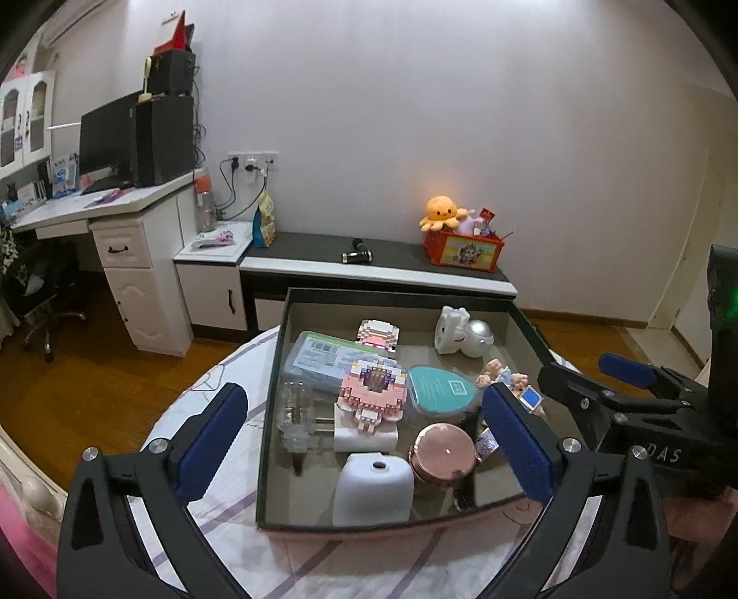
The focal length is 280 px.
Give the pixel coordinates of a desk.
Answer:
(101,202)

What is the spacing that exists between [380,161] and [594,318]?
200.7 centimetres

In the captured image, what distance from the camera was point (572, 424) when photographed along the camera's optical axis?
200mm

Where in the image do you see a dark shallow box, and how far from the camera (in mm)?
[276,368], 213 mm

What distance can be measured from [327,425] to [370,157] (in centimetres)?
117.1

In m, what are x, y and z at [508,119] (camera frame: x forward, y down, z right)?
(0.998, -0.862, 0.688)

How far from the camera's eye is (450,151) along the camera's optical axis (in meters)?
1.11

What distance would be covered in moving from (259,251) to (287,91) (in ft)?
2.35

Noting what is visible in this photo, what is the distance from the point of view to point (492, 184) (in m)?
1.19

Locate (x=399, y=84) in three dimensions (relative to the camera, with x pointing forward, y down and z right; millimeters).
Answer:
(932, -925, 157)

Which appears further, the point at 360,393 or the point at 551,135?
the point at 551,135

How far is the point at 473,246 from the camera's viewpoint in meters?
1.15

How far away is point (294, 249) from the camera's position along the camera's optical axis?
3.842 ft

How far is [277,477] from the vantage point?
0.588ft

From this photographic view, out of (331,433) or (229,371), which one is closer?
(331,433)

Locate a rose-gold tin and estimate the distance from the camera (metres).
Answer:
(442, 449), 0.166 metres

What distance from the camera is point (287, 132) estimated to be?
1041 millimetres

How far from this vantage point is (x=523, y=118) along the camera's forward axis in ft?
3.23

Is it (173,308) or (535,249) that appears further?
(535,249)

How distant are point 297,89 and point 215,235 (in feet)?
2.38
